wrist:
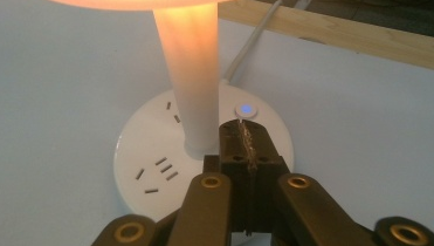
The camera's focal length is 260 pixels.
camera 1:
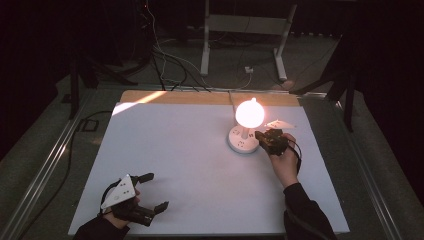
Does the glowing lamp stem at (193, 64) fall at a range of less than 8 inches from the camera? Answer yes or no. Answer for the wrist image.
Yes.

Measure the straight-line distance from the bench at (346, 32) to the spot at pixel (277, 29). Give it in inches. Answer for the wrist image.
3.5 inches.

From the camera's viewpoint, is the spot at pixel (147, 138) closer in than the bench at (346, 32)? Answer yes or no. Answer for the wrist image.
Yes.

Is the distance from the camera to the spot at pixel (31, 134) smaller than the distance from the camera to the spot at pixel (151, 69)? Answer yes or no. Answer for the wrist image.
Yes.

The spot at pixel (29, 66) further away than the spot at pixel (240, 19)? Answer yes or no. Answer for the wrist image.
No.

